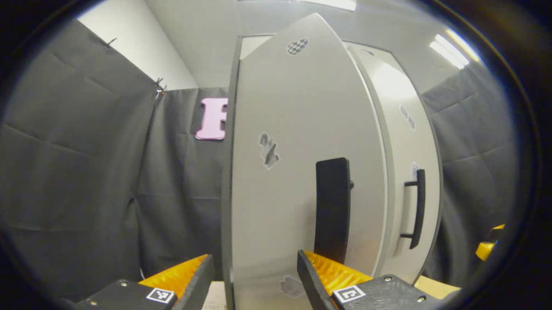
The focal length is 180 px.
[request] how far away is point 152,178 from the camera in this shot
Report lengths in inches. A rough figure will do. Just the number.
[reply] 31
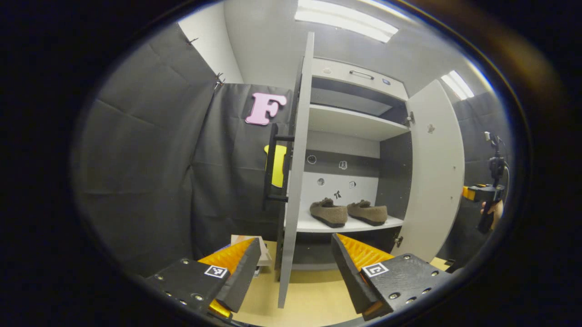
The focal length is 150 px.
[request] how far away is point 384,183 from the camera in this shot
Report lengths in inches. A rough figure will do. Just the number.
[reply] 26
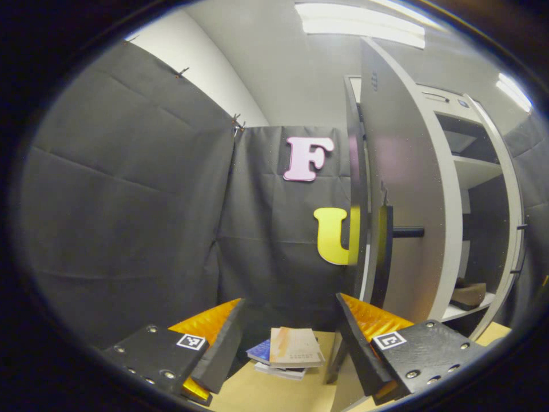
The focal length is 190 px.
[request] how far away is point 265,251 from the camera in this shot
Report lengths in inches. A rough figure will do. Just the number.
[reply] 36
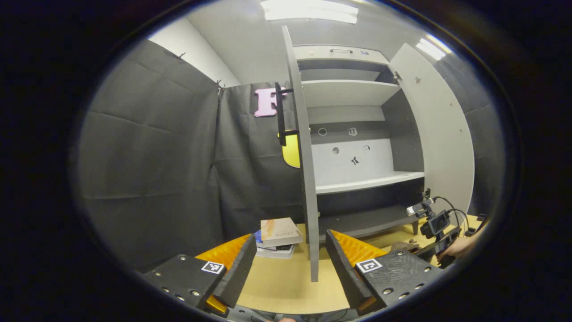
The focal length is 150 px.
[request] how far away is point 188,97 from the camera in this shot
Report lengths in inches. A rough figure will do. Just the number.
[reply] 30
